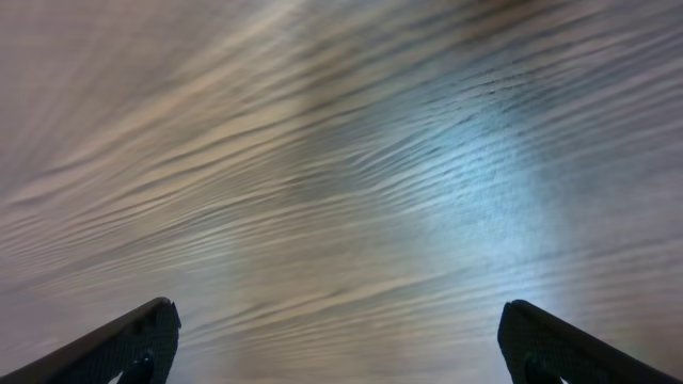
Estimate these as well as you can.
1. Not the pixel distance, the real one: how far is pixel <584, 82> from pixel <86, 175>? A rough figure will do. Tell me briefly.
Measured in 3D, the distance from pixel <584, 82> to pixel <86, 175> is 11 inches.
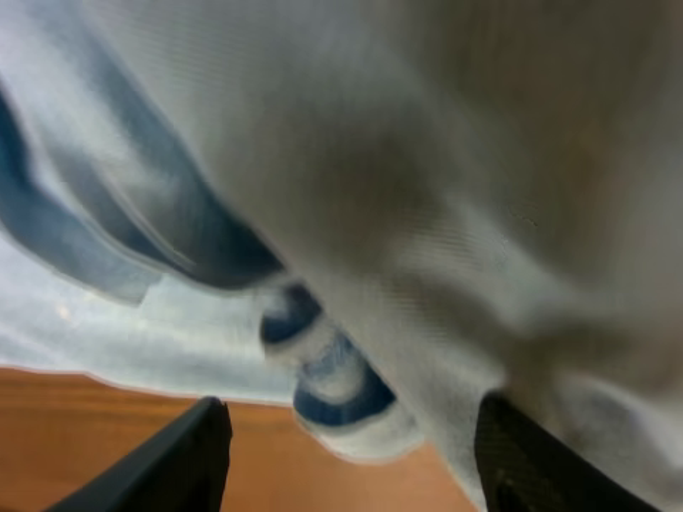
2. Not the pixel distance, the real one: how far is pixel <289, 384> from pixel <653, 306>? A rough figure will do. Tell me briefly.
Measured in 3D, the distance from pixel <289, 384> to pixel <653, 306> is 5 inches.
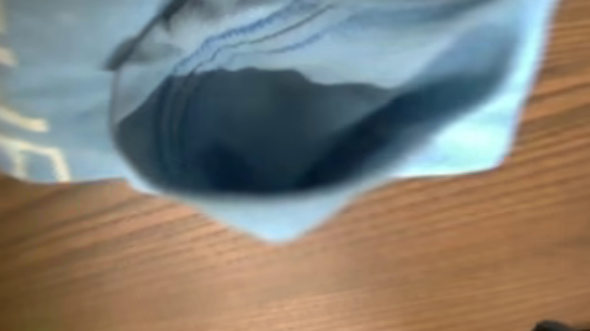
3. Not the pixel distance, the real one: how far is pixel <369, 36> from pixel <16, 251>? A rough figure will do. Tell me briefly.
Measured in 3D, the distance from pixel <369, 36> to pixel <16, 251> is 7 inches.
